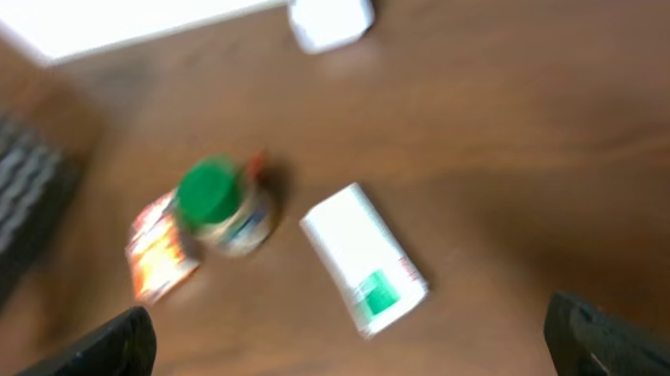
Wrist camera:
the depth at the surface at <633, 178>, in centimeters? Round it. Close to 29 centimeters.
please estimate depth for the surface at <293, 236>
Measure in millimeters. I'd say 391 millimeters.
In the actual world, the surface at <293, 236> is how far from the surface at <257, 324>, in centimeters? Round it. Around 9 centimeters.
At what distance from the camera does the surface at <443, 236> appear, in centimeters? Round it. Close to 33 centimeters.
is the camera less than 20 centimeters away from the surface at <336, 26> no
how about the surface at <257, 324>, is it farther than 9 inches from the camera yes
